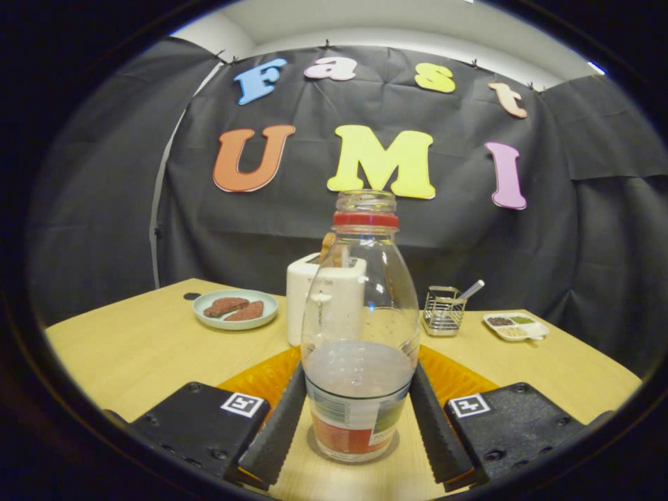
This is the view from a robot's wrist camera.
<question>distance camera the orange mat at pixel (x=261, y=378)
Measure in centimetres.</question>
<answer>9.2 centimetres</answer>
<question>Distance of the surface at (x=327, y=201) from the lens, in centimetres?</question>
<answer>67.2 centimetres</answer>
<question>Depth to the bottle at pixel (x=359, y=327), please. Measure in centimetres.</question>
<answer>8.9 centimetres</answer>
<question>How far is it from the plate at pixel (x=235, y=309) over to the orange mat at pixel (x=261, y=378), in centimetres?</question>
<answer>43.2 centimetres</answer>
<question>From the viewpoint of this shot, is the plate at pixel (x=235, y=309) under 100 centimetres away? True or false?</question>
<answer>true</answer>
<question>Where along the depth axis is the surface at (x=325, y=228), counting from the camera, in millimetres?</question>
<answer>671 millimetres</answer>
